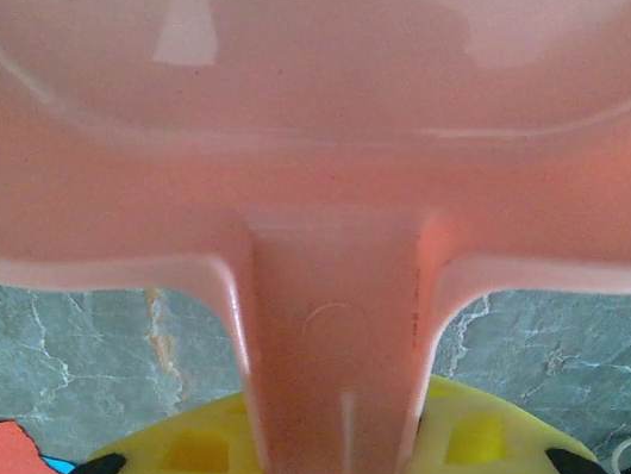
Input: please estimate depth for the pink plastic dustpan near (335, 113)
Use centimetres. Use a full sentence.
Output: The distance between the camera and the pink plastic dustpan near (335, 113) comes out to 7.5 centimetres.
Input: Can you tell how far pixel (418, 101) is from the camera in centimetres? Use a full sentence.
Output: Relative to the camera, pixel (418, 101) sits at a depth of 7.4 centimetres.
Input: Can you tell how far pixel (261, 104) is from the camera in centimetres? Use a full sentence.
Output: From where the picture was taken, pixel (261, 104) is about 7.5 centimetres away.
